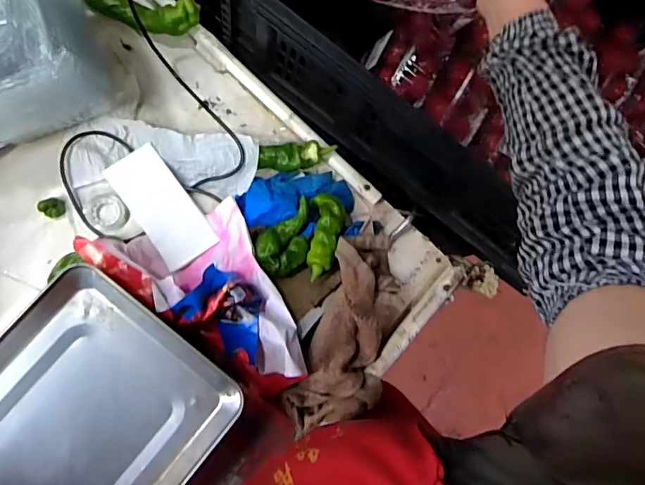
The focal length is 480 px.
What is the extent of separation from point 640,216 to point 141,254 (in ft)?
1.755

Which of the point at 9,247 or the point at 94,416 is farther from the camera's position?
the point at 9,247

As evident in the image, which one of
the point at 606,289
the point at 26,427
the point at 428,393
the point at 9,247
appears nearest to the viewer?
the point at 606,289

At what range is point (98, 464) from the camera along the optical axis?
0.546 meters

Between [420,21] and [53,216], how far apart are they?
0.530 m

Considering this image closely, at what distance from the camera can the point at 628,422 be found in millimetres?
271

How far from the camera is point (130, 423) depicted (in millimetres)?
549

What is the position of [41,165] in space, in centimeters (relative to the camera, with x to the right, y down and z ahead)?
(-35.2, -9.6, 60.3)

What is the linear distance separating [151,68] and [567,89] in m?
0.496

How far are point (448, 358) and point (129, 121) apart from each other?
1.438 m

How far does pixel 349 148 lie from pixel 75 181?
37.2 centimetres

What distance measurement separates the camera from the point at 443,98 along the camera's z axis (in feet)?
2.056

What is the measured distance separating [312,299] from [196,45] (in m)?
0.369

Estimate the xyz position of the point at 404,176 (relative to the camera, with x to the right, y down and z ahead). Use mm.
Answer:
(118, -95, 696)

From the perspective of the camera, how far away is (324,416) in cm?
65.5

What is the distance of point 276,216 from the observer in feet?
2.079

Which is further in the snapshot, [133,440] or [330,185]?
[330,185]

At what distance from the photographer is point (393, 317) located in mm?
660

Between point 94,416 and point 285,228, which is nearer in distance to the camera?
point 94,416

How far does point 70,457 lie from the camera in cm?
54.2

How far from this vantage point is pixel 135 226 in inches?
24.82

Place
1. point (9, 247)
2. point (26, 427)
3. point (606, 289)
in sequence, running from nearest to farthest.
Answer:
point (606, 289)
point (26, 427)
point (9, 247)

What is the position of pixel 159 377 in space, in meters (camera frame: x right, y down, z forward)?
(-0.184, 0.152, 0.543)
